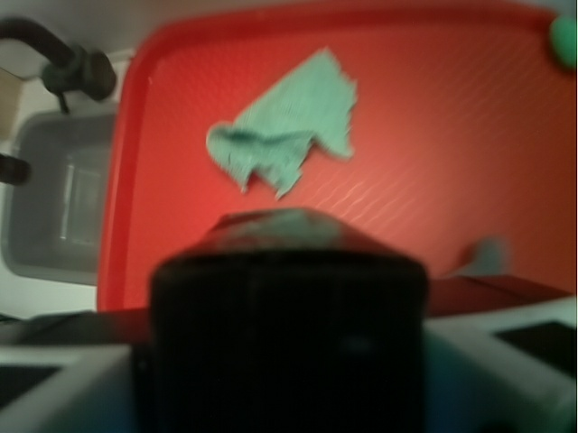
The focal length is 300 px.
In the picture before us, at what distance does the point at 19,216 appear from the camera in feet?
1.00

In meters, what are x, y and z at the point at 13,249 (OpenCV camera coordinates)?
(-0.284, 0.031, 0.301)

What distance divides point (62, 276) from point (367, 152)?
313 mm

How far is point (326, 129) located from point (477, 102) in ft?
0.41

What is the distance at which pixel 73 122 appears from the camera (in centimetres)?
30.9

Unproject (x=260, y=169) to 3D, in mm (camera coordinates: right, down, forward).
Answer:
(-12, -44, 255)

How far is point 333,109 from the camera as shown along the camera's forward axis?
9.93 inches

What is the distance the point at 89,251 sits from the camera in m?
0.30

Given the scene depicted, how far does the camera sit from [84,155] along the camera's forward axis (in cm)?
32.3

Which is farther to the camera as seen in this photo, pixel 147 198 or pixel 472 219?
pixel 147 198

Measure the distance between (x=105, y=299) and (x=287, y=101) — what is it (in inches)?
9.35

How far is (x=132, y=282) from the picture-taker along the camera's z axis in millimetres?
275

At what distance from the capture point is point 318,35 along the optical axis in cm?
26.5

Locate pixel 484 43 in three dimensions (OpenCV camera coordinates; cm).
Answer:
(17.9, -15.2, 23.4)

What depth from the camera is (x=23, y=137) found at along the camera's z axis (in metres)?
0.31

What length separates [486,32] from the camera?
0.764 ft

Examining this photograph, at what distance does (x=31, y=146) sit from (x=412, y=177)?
1.292 feet

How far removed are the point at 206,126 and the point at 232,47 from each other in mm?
83

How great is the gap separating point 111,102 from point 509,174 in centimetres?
36.6

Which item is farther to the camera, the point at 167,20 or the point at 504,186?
the point at 167,20
